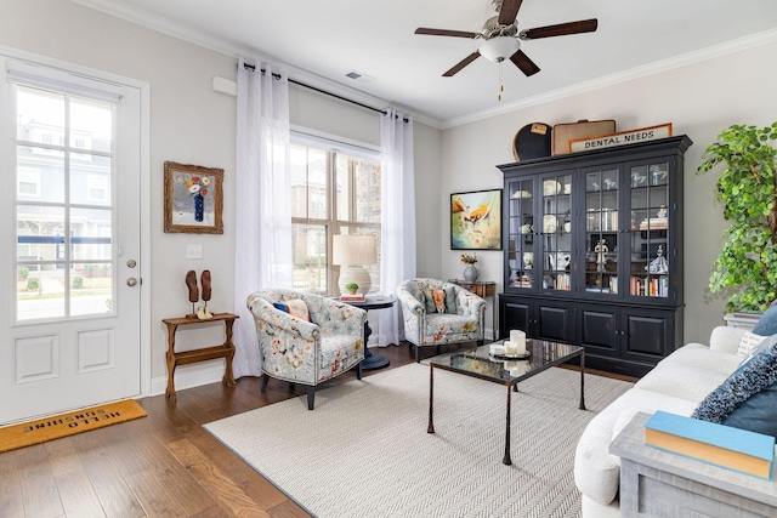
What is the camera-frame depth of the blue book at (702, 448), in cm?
106.5
